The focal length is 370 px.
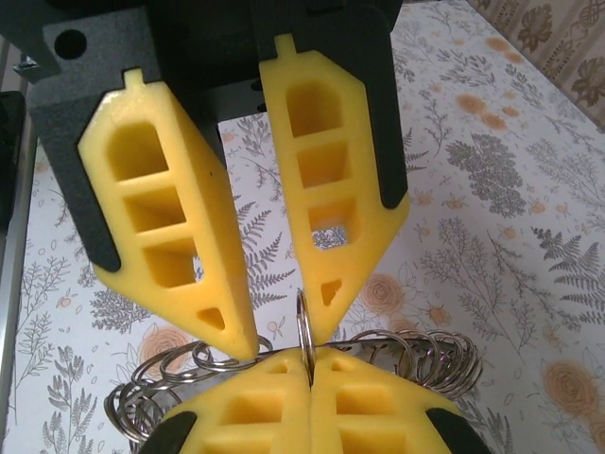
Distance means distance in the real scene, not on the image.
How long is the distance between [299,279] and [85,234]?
0.278 m

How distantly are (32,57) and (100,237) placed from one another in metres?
0.043

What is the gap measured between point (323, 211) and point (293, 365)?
34mm

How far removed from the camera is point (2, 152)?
15.14 inches

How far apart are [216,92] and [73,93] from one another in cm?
4.7

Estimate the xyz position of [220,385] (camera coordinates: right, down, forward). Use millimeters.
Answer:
(-17, 31, 72)

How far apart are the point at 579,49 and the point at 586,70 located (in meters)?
0.034

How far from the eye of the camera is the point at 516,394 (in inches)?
11.85

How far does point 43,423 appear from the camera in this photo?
10.51 inches

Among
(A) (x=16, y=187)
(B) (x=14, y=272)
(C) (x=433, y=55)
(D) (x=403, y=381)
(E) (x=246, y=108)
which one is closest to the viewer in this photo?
(D) (x=403, y=381)

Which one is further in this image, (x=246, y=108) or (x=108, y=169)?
(x=246, y=108)

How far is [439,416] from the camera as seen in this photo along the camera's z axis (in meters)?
0.060

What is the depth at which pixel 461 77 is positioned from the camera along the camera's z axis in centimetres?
54.5

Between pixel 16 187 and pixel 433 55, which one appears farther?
pixel 433 55

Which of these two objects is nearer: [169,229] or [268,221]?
[169,229]

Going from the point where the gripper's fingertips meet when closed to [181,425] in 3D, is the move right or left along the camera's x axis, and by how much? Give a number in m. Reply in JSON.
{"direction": "left", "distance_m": 0.021}

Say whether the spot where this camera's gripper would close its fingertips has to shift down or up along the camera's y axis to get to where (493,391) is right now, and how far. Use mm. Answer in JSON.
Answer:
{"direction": "down", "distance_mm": 100}

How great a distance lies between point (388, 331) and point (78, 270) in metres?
0.281

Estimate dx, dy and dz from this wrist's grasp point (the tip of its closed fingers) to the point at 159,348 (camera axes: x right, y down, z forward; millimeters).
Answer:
(-121, 64, 208)

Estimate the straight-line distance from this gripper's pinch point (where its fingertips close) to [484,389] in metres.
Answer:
0.274

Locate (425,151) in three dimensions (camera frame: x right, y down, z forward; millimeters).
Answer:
(148, -92, 452)

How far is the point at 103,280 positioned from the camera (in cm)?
7.7

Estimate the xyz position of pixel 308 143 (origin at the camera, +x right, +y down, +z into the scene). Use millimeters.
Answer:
(1, -17, 75)

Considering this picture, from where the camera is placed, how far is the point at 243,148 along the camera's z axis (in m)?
0.434

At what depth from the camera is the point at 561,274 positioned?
1.206ft

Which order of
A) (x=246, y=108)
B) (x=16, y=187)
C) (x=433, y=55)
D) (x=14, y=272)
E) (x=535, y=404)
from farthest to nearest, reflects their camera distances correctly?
(x=433, y=55) → (x=16, y=187) → (x=14, y=272) → (x=535, y=404) → (x=246, y=108)

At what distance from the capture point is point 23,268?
1.091 ft
